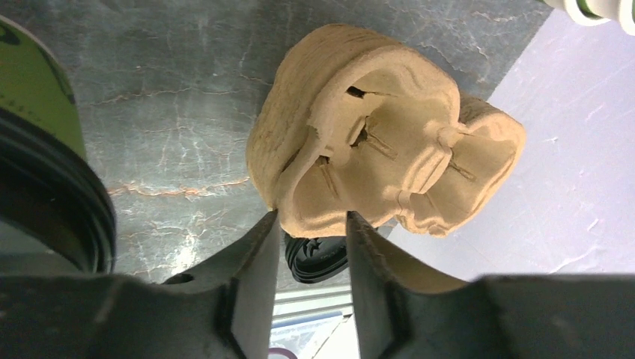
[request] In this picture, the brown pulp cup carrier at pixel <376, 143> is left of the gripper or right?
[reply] Pretty sure it's right.
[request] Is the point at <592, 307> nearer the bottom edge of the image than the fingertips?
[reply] Yes.
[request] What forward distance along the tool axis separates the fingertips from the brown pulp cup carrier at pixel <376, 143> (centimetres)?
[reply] Roughly 6.6 cm.
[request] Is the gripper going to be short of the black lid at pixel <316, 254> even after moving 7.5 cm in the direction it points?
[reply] no
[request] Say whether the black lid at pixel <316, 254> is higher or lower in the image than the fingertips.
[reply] The black lid at pixel <316, 254> is lower in the image.
